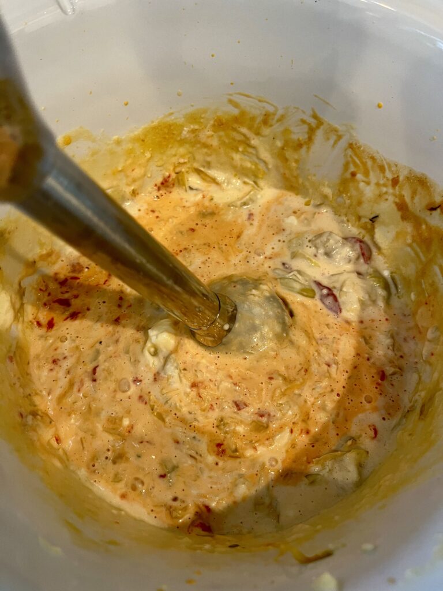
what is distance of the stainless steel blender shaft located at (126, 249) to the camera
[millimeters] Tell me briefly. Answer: The camera is 278 millimeters from the stainless steel blender shaft located at (126, 249).
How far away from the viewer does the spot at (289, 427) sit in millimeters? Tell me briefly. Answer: I'd say 387 millimeters.
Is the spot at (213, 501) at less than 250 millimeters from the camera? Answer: nope
